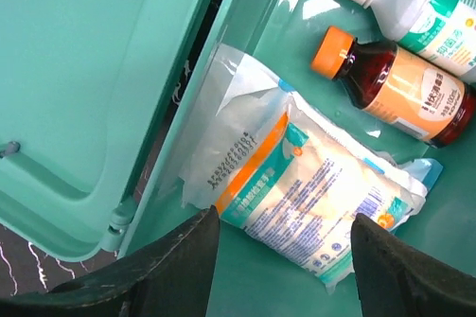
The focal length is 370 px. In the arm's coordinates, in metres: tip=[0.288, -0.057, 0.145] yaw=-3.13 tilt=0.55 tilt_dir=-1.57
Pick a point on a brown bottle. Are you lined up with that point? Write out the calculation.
Brown bottle: at (396, 86)
Going straight down, the gripper lands at: (284, 171)
Gap right in the image ≈ 0.064 m
Gap up in the image ≈ 0.044 m
Image right, in the arm's axes = (cos(yaw), sin(yaw)) = (cos(-3.13), sin(-3.13)) = (-1.000, -0.012)
Image up, in the arm's axes = (-sin(yaw), cos(yaw)) = (0.012, -1.000)
Move = gap right * image right + gap up * image up = 0.064 * (-1.000, -0.012) + 0.044 * (0.012, -1.000) = (-0.063, -0.045) m
Goal = tip + move = (0.288, -0.057) + (-0.063, -0.045) = (0.225, -0.102) m
Distance to move = sqrt((-0.063)^2 + (-0.045)^2) = 0.077 m
Lined up (within 0.02 m)? 0.077 >= 0.02, so no
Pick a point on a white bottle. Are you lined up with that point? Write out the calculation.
White bottle: at (425, 10)
Going straight down, the gripper lands at: (284, 171)
Gap right in the image ≈ 0.076 m
Gap up in the image ≈ 0.084 m
Image right, in the arm's axes = (cos(yaw), sin(yaw)) = (cos(-3.13), sin(-3.13)) = (-1.000, -0.012)
Image up, in the arm's axes = (-sin(yaw), cos(yaw)) = (0.012, -1.000)
Move = gap right * image right + gap up * image up = 0.076 * (-1.000, -0.012) + 0.084 * (0.012, -1.000) = (-0.075, -0.085) m
Goal = tip + move = (0.288, -0.057) + (-0.075, -0.085) = (0.213, -0.142) m
Distance to move = sqrt((-0.075)^2 + (-0.085)^2) = 0.113 m
Lined up (within 0.02 m)? 0.113 >= 0.02, so no
